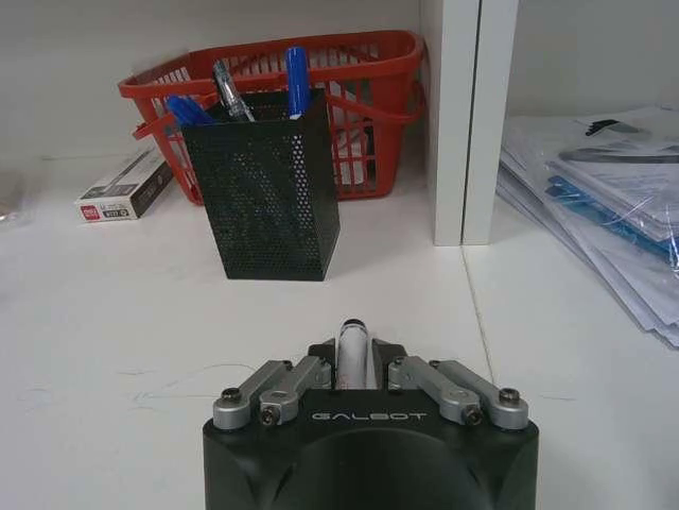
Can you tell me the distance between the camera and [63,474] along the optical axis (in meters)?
0.187

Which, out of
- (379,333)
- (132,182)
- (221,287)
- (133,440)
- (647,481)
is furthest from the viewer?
(132,182)

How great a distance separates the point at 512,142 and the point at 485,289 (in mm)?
176

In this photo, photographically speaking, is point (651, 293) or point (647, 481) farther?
point (651, 293)

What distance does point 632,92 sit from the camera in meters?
0.439

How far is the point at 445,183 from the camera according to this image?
0.272 metres

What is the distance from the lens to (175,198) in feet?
1.362

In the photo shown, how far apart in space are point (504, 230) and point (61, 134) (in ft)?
1.817

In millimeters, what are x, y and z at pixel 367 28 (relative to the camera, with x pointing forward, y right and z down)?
(431, 34, -241)

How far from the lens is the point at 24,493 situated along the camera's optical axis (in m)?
0.181

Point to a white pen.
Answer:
[353, 347]

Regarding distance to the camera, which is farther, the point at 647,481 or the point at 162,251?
the point at 162,251

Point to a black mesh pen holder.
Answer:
(272, 187)

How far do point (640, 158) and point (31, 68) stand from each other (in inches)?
24.72

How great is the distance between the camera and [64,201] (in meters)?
0.438

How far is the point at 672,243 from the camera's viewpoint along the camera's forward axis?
23.2 cm

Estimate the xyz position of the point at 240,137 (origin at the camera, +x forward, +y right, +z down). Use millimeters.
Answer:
(231, -53, -68)

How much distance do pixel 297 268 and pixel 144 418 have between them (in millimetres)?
125

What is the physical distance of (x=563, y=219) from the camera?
11.25 inches
